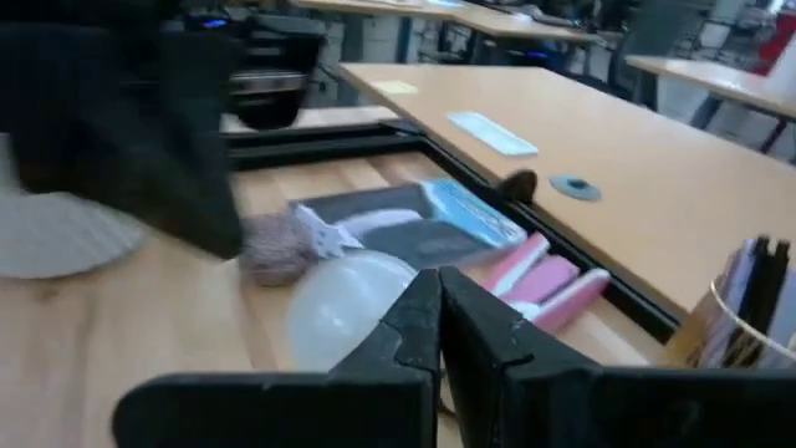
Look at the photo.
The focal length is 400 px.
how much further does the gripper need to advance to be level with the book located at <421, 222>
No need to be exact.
Around 30 centimeters forward.
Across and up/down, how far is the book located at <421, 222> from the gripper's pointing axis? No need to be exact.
Shift 1 centimeter right and 9 centimeters down.
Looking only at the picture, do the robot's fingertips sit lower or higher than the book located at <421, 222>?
The robot's fingertips are lower in the picture.
